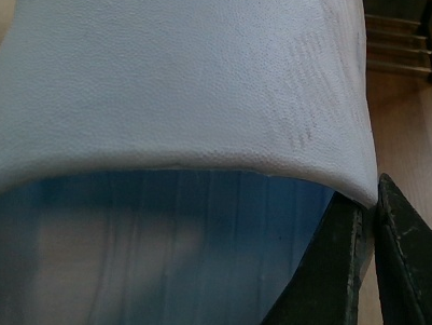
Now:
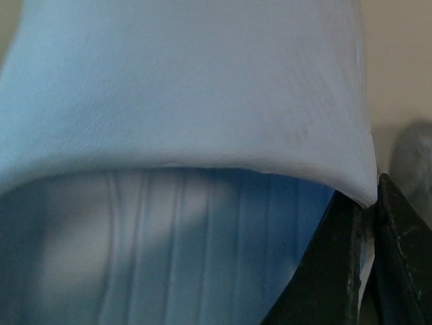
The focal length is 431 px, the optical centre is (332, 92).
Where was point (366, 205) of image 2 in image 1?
on the gripper
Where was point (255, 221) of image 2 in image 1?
moved
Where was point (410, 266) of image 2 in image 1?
on the gripper
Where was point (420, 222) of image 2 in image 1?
on the gripper
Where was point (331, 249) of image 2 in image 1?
on the gripper
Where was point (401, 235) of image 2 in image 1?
on the gripper
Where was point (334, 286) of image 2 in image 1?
on the gripper
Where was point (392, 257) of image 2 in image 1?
on the gripper
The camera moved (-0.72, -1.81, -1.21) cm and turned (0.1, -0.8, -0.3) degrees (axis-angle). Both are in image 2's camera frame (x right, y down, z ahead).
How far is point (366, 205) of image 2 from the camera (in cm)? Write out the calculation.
Same point in image 1: it moves with the camera, so can't triangulate
Depth ~ 8.3 cm
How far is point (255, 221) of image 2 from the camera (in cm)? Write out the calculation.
Same point in image 1: it moved, so can't triangulate
Depth ~ 11.4 cm
